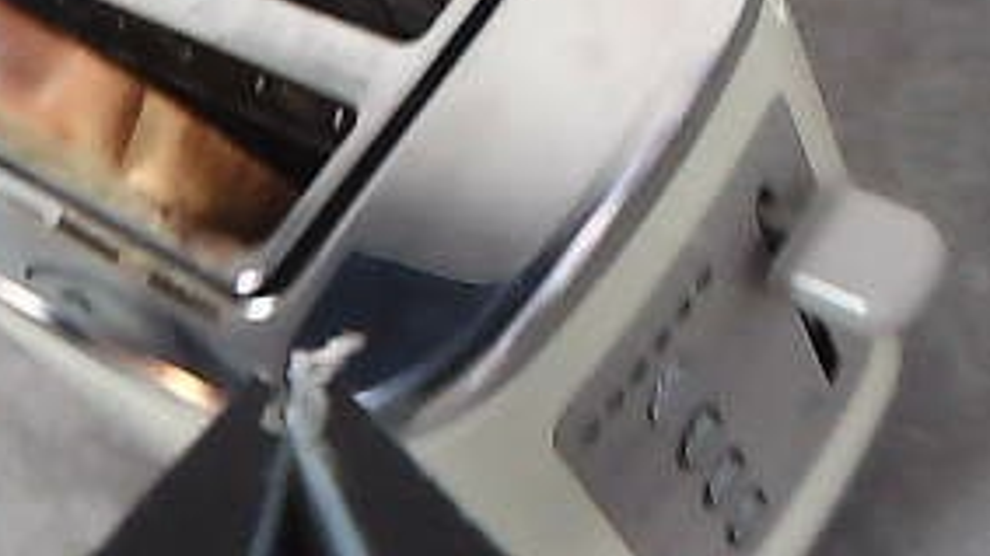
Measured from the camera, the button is 12 in away.
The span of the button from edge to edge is 1 in.
